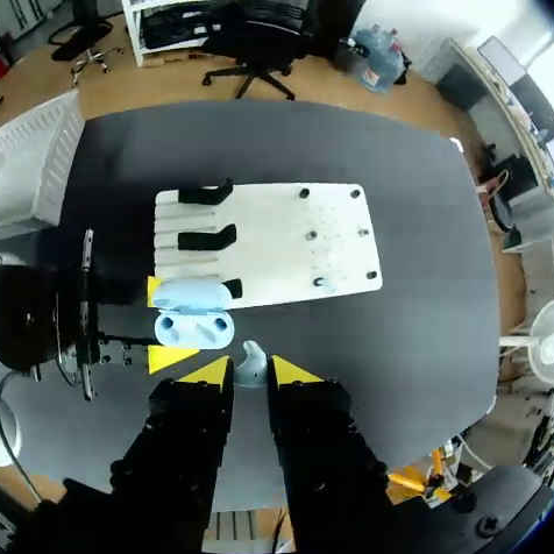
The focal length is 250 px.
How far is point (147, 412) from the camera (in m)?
0.258
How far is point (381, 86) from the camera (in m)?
1.331
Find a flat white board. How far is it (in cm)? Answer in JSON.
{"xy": [284, 233], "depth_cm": 31.0}
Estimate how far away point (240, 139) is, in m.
0.335
